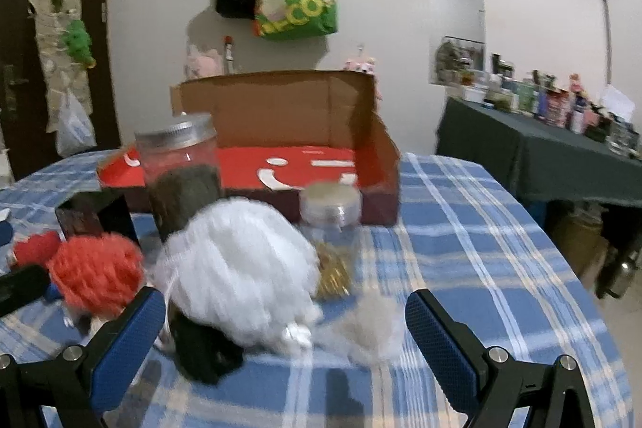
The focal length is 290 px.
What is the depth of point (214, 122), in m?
0.530
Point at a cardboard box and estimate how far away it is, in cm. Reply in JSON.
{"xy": [263, 109], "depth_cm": 50.5}
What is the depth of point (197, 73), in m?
1.264
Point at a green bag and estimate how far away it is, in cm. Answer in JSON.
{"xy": [298, 8], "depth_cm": 96.0}
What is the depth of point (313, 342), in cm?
17.2
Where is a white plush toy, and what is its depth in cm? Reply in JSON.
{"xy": [239, 272], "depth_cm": 13.9}
